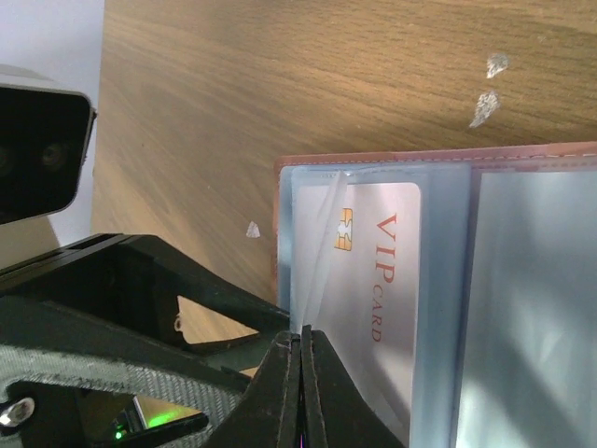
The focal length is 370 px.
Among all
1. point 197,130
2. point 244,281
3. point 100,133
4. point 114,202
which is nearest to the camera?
point 244,281

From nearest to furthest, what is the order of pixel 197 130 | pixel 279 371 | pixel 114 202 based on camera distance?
pixel 279 371, pixel 197 130, pixel 114 202

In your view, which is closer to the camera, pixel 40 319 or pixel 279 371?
pixel 279 371

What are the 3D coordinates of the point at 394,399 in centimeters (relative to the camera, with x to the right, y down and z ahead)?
(2.5, 4.5, 9.5)

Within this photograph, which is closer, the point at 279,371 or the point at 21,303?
the point at 279,371

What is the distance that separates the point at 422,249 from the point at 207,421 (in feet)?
0.236

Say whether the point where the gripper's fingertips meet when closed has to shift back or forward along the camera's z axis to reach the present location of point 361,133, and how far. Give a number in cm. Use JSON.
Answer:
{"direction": "forward", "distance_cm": 3.1}

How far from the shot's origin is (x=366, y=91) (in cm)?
12.5

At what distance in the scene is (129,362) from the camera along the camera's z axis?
91 mm

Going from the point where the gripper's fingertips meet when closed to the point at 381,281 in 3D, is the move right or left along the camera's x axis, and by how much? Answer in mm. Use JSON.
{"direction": "right", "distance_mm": 21}

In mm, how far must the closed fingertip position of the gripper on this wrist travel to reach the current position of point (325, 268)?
25

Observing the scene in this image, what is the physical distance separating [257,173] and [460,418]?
0.416ft

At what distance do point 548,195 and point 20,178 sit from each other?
0.143 meters

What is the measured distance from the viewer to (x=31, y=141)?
0.107 metres

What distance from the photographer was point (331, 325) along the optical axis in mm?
108

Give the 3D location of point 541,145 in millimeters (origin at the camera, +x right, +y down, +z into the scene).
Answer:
(57, -19, 86)

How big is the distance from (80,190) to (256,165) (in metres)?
0.421

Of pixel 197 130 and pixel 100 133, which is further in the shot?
pixel 100 133

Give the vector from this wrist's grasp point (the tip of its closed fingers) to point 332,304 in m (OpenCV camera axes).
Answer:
(0.009, -0.010, 0.012)

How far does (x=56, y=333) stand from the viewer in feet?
0.302

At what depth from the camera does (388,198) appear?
0.305 feet

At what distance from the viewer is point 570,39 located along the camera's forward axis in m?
0.081

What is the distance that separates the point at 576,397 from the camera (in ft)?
0.249

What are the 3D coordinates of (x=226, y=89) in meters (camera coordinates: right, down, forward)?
(-0.040, -0.073, 0.196)

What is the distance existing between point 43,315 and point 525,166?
12.9 cm

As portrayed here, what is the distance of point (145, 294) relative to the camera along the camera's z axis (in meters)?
0.144

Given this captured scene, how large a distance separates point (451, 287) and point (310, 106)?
3.52 inches
